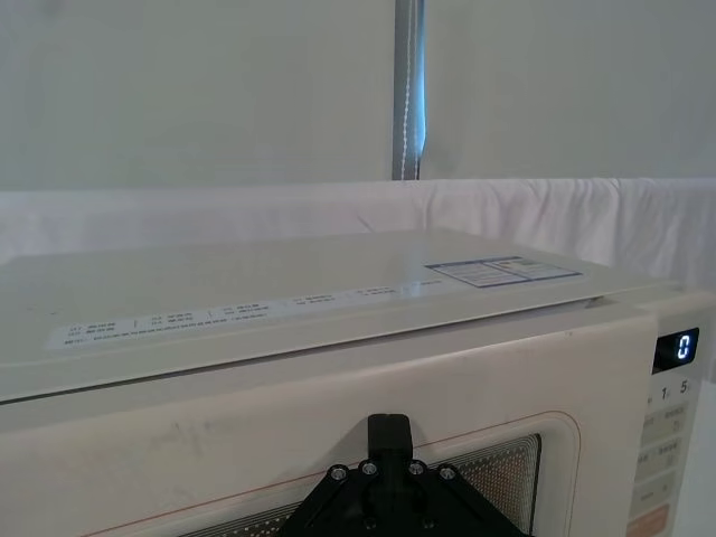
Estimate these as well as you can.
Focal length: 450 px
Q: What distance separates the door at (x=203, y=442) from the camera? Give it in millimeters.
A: 152 mm.
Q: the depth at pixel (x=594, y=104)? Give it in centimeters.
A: 93.8 cm.
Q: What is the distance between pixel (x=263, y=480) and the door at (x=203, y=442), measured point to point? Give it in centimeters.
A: 2.8 cm.
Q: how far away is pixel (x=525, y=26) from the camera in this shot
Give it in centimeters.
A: 83.9 cm.
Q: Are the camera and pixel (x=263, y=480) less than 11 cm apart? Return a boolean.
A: False
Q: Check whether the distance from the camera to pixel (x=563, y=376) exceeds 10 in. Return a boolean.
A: False
